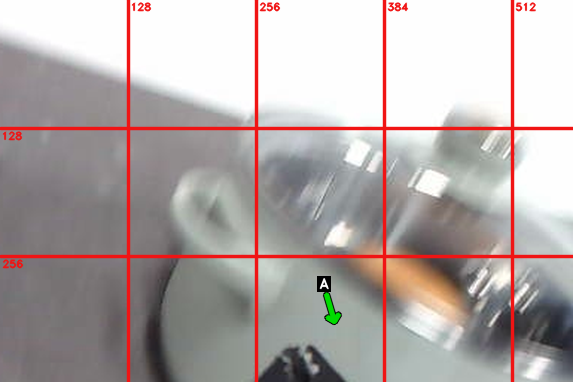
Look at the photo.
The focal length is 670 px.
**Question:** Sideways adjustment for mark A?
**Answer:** Right by 1.5 cm

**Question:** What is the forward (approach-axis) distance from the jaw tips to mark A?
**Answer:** 13.5 cm

